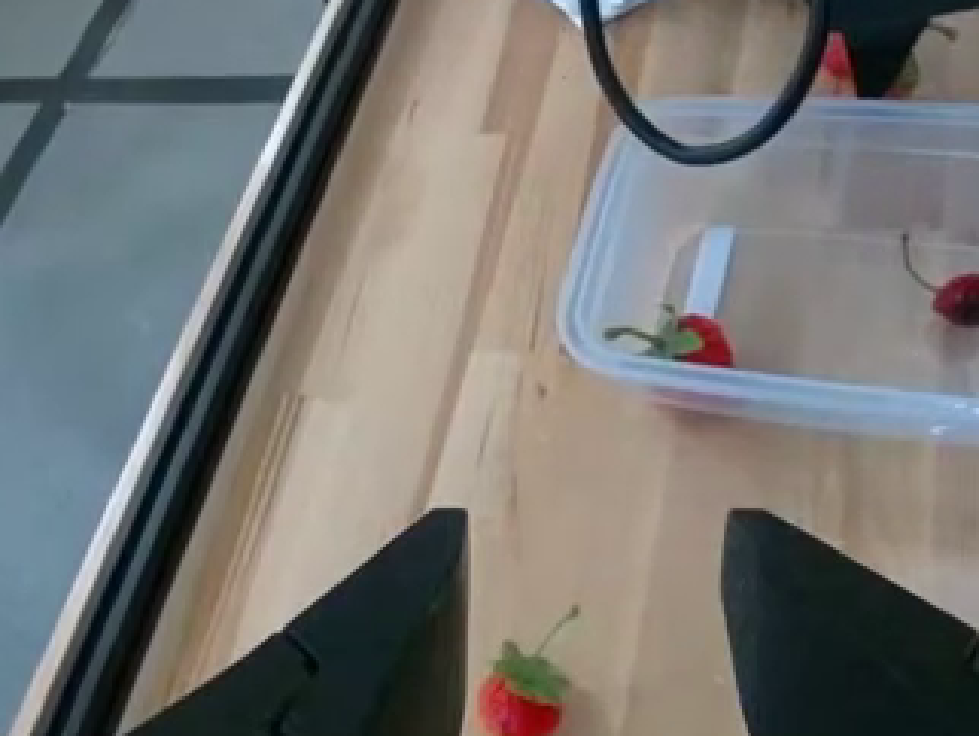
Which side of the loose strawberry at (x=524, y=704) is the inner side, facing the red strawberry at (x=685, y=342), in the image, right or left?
Right.
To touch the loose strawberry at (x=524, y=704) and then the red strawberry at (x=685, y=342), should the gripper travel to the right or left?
Right.
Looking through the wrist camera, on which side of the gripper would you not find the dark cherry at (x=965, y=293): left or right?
Left.
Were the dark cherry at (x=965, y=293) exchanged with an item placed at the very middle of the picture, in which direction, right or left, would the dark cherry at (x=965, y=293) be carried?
Left.
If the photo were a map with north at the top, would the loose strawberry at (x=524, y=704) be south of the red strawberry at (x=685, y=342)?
Yes.
